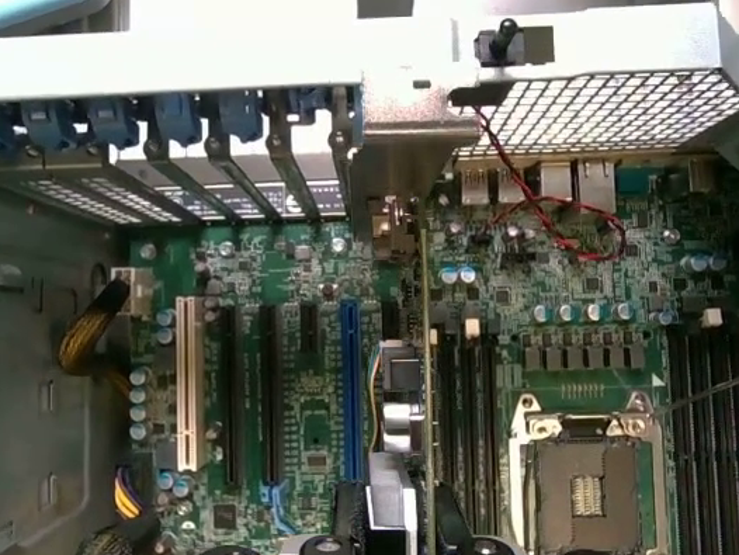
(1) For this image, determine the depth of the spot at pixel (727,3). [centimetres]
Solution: 31.9 centimetres
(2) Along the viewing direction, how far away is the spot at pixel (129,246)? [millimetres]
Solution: 289 millimetres
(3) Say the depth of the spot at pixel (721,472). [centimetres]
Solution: 27.4 centimetres
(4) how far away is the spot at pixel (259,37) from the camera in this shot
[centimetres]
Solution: 13.9 centimetres
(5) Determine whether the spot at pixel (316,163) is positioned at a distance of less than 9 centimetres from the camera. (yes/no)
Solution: No
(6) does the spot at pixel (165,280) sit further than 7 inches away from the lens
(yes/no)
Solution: Yes
